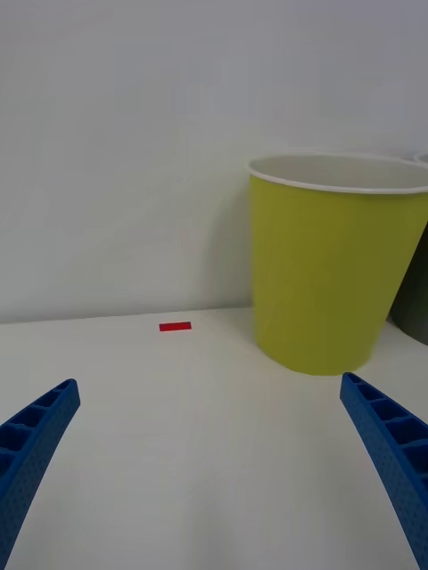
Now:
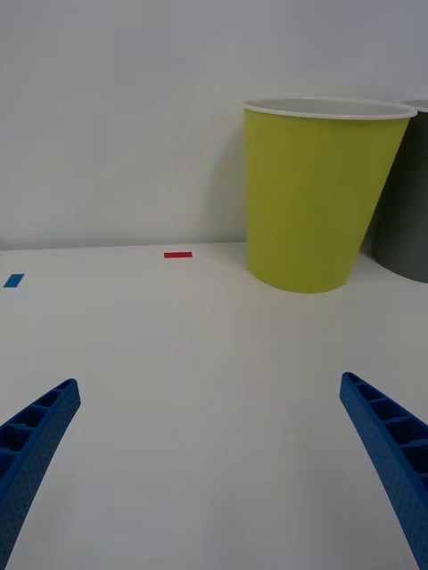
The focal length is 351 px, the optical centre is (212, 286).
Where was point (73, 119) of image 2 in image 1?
[53, 183]
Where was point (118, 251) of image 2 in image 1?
[105, 324]
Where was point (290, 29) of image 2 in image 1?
[294, 84]
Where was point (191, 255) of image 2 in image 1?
[190, 326]
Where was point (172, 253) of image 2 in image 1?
[168, 324]
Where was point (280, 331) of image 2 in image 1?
[303, 437]
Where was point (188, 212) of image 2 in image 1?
[185, 277]
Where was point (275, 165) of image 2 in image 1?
[289, 239]
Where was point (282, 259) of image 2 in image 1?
[297, 340]
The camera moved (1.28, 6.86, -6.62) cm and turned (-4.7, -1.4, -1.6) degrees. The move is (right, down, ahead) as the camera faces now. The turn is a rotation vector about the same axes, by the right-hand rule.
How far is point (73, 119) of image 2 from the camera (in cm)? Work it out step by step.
Same point in image 1: (53, 183)
Lens distortion: small
With the camera's turn undone = (53, 183) rotated by (4.7, 1.4, 1.6) degrees = (62, 148)
Disparity in y = 148 - 119 = 29 px
Pixels from centre = 148 - 286 = -138 px
Depth = (focal length * move down - pixels from centre * move ahead) / disparity = (351 * 6.86 - (-138) * (-6.62)) / 29 = (2407.86 - 913.56) / 29 = 1494.3 / 29 = 51.5 cm
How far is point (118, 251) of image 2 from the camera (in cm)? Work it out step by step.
Same point in image 1: (105, 324)
Lens distortion: small
With the camera's turn undone = (105, 324) rotated by (4.7, 1.4, 1.6) degrees = (114, 292)
Disparity in y = 292 - 251 = 41 px
Pixels from centre = 292 - 286 = 6 px
Depth = (focal length * move down - pixels from centre * move ahead) / disparity = (351 * 6.86 - 6 * (-6.62)) / 41 = (2407.86 - (-39.72)) / 41 = 2447.58 / 41 = 59.7 cm
